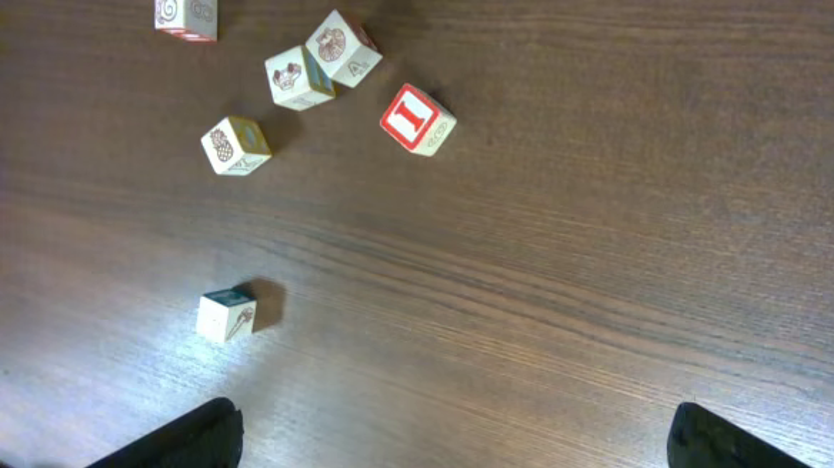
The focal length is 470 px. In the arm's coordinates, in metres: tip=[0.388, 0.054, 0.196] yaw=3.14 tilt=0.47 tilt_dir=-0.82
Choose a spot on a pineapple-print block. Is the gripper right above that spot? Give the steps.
Pineapple-print block: at (236, 149)
Where the gripper would land: (562, 283)
Gap right in the image ≈ -0.225 m
Gap up in the image ≈ 0.089 m
Image right, in the arm's axes = (cos(yaw), sin(yaw)) = (cos(3.14), sin(3.14)) = (-1.000, 0.002)
Image up, in the arm's axes = (-sin(yaw), cos(yaw)) = (-0.002, -1.000)
Move = gap right · image right + gap up · image up = -0.225 · (-1.000, 0.002) + 0.089 · (-0.002, -1.000) = (0.225, -0.089) m
Goal = tip + move = (0.388, 0.054) + (0.225, -0.089) = (0.613, -0.035) m
Length of the move = √(0.225² + (-0.089)²) = 0.242 m
Lined up (within 0.02 m)? 0.242 ≥ 0.02, so no
